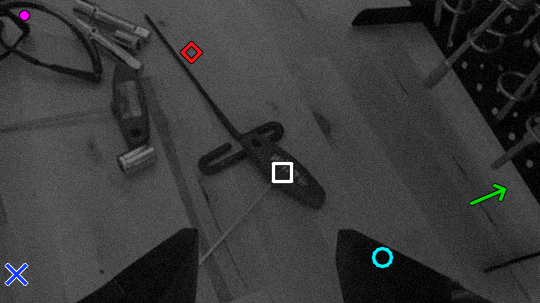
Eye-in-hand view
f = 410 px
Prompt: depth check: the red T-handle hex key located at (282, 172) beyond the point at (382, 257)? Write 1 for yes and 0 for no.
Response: 1

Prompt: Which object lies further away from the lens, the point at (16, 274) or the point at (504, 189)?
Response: point at (504, 189)

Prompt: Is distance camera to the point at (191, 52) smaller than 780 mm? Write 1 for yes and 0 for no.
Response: 1

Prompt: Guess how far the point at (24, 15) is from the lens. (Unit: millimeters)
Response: 341

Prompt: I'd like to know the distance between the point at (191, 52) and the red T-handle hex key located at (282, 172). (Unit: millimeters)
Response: 144

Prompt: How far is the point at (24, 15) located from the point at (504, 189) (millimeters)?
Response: 438

